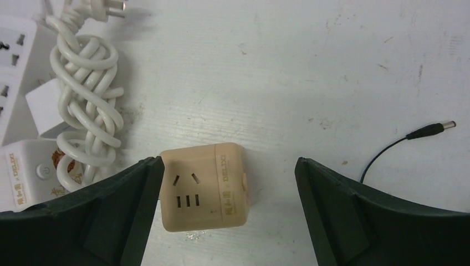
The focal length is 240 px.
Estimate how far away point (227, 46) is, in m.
0.226
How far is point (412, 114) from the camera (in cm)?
20.0
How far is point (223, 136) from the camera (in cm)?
21.9
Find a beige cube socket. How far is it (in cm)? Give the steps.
Position in the image: (204, 185)
Edges: (199, 145), (207, 229)
Size in the image = √((207 − 199)² + (229 − 145)²) = 84 px
Physical size ≈ 5.8 cm
Distance = focal length × physical size / size in the image = 240 × 5.8 / 84 = 16.6 cm
